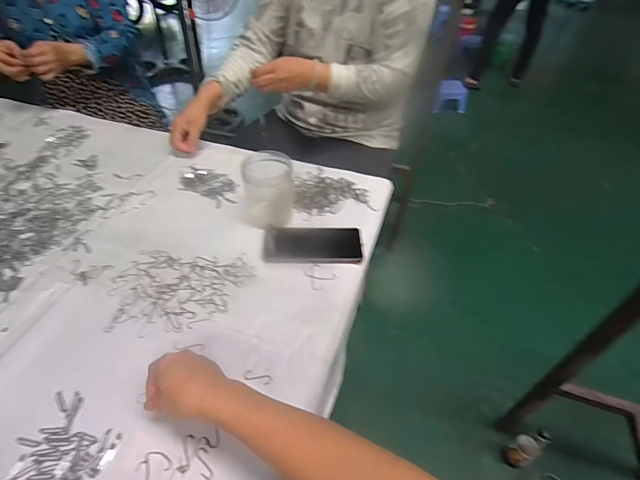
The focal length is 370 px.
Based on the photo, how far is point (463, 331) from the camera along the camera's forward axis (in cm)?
124.1

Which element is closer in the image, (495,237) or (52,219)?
(52,219)

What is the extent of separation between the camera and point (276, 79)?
2.508ft

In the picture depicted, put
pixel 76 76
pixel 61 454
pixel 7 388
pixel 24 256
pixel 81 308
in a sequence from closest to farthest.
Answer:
pixel 61 454
pixel 7 388
pixel 81 308
pixel 24 256
pixel 76 76

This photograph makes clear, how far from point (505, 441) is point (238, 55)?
1.29m

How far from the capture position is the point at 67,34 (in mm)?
1062

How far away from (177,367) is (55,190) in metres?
0.60

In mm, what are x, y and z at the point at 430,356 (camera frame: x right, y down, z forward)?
(358, 381, 1235)

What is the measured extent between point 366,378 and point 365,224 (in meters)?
0.71

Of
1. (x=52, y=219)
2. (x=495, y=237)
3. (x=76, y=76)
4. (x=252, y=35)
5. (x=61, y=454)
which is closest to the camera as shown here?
(x=61, y=454)

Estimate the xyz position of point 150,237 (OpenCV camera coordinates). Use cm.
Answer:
(-30.7, -0.3, 64.1)

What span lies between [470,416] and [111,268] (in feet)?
3.62

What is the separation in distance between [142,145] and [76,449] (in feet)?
2.23

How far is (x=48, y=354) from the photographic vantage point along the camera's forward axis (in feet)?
1.55

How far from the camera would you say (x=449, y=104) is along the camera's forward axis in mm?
2605

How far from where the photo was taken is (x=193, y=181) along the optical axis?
2.524 feet

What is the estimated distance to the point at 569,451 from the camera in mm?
1201

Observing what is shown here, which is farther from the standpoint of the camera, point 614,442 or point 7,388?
point 614,442

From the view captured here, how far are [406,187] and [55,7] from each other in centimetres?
144.8

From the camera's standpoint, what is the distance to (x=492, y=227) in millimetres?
2133

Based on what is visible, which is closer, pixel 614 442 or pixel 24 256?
pixel 24 256

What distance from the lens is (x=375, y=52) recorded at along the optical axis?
84.2 centimetres

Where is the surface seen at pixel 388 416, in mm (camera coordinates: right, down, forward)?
(210, 553, 1172)
